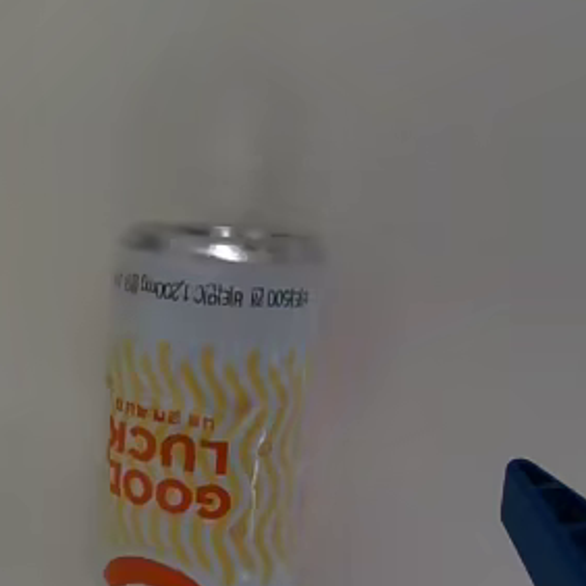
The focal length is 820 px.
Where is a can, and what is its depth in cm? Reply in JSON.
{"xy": [208, 354], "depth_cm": 18.1}
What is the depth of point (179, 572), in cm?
18.7
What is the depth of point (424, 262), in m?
0.21
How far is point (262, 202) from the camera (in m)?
0.22
